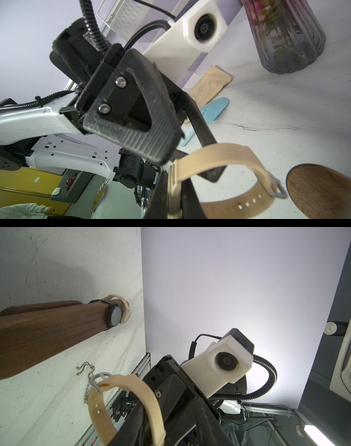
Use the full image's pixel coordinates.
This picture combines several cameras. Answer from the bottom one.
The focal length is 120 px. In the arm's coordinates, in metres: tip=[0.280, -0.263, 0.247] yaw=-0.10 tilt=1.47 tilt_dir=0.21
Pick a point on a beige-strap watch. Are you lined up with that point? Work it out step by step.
Beige-strap watch: at (96, 414)
Where the gripper would land, going straight down: (96, 398)
Error right in the image ≈ -0.002 m
Error up in the image ≈ -0.012 m
Image right, in the arm's axes = (cos(yaw), sin(yaw)) = (cos(-0.10), sin(-0.10)) = (0.995, -0.100)
Image up, in the arm's axes = (-sin(yaw), cos(yaw)) = (0.100, 0.995)
Move = error right × image right + error up × image up = -0.002 × (0.995, -0.100) + (-0.012) × (0.100, 0.995) = (-0.003, -0.012) m
Target = tip + move = (0.280, -0.263) + (-0.003, -0.012) = (0.277, -0.275) m
Length of the move = √((-0.003)² + (-0.012)²) = 0.012 m
Lined up (within 0.02 m)? 0.012 < 0.02, so yes
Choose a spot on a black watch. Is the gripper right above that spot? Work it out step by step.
Black watch: at (114, 316)
Where the gripper would land, going straight down: (96, 398)
Error right in the image ≈ 0.149 m
Error up in the image ≈ 0.060 m
Image right, in the arm's axes = (cos(yaw), sin(yaw)) = (cos(-0.10), sin(-0.10)) = (0.995, -0.100)
Image up, in the arm's axes = (-sin(yaw), cos(yaw)) = (0.100, 0.995)
Move = error right × image right + error up × image up = 0.149 × (0.995, -0.100) + 0.060 × (0.100, 0.995) = (0.154, 0.045) m
Target = tip + move = (0.280, -0.263) + (0.154, 0.045) = (0.434, -0.218) m
Length of the move = √(0.154² + 0.045²) = 0.160 m
Lined up (within 0.02 m)? 0.160 ≥ 0.02, so no
